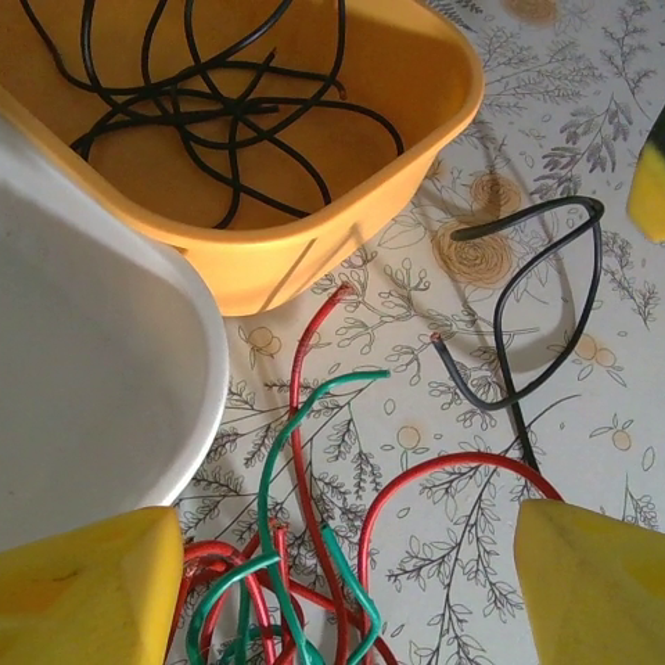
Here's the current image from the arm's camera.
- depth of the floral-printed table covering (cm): 22.2
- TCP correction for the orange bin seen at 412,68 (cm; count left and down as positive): -3.0, -7.4
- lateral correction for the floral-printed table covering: right
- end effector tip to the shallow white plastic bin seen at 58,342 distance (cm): 15.0
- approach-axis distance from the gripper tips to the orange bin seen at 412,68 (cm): 20.0
